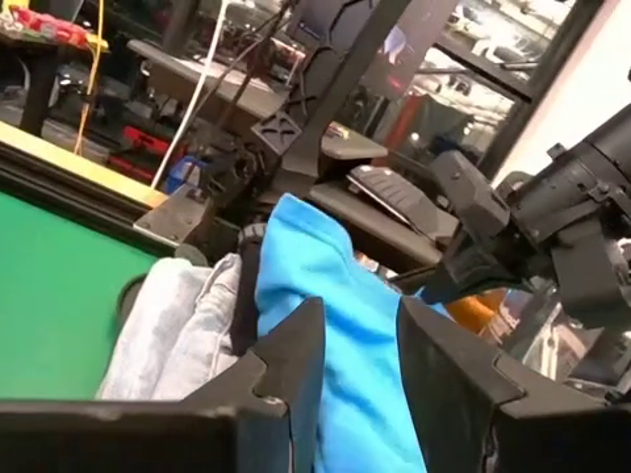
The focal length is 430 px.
<question>Judging by depth only, is the point at (33, 101) nearer to the viewer than the point at (293, 317)? Reply YES or NO.</question>
<answer>NO</answer>
<question>How far back from the lens is the point at (225, 389)?</question>
<answer>61mm</answer>
<question>Give the depth of the point at (621, 192) relative to the camera.</question>
<answer>253mm</answer>
<question>Quick one: how much further out is the point at (136, 151) than the point at (593, 411)?</question>
<answer>2913mm</answer>
<question>Give me the range from the camera to the point at (406, 347).</question>
<answer>96mm</answer>
<question>What is the direct line distance between the point at (406, 347) and the point at (33, 101)?</question>
<answer>2235mm</answer>
<question>I want to know how far the point at (621, 192) is from the point at (293, 317).</question>
<answer>252mm</answer>
